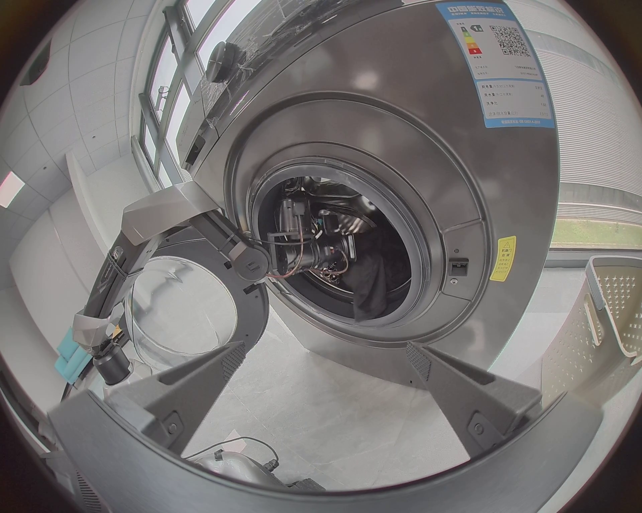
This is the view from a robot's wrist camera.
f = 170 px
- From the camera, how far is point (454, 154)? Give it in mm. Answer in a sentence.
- From the lens, point (454, 154) is about 103 mm away.
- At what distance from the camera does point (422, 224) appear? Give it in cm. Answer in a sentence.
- Point (422, 224) is at a depth of 15.8 cm.
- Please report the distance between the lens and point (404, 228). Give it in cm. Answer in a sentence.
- From the lens, point (404, 228) is about 16.9 cm away.
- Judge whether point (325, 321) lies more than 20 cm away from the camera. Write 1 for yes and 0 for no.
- 1
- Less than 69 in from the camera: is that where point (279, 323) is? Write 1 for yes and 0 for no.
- 1
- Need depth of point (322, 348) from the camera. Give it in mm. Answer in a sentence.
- From the viewpoint of this photo, point (322, 348) is 537 mm away.
